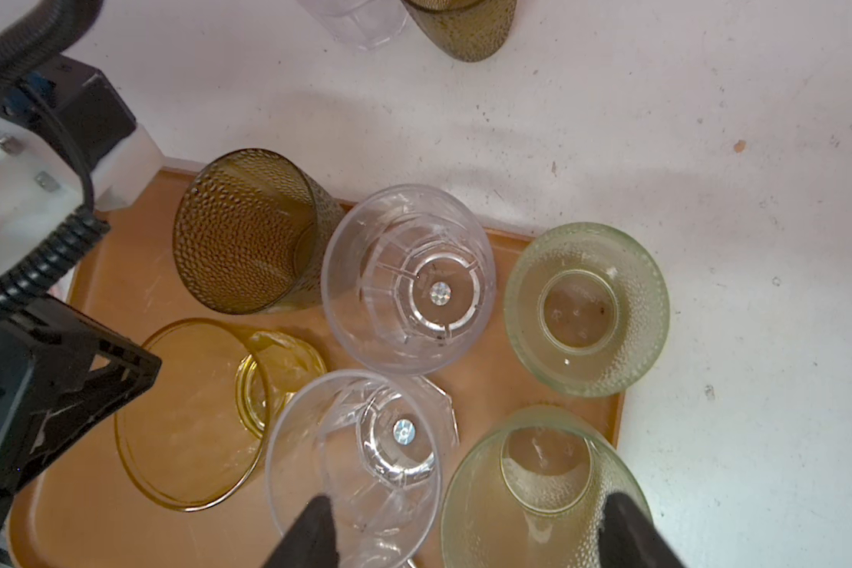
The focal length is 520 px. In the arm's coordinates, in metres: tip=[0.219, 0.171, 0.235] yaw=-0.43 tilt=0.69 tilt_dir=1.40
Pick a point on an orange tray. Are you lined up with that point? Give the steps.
Orange tray: pixel (154, 565)
Going straight down, the gripper lands at: (528, 395)
Gap right in the picture ≈ -0.243 m
Gap up in the picture ≈ -0.103 m
Picture right, in the arm's axes = (cos(yaw), sin(yaw)) = (cos(-0.43), sin(-0.43)) = (0.909, -0.417)
Picture up, in the arm's axes = (-sin(yaw), cos(yaw)) = (0.417, 0.909)
Move = gap right × picture right + gap up × picture up = -0.243 × (0.909, -0.417) + (-0.103) × (0.417, 0.909) = (-0.264, 0.008) m
Target = tip + move = (0.219, 0.171) + (-0.264, 0.008) = (-0.045, 0.179) m
Length of the move = √((-0.264)² + 0.008²) = 0.264 m
Lined up (within 0.02 m)? 0.264 ≥ 0.02, so no
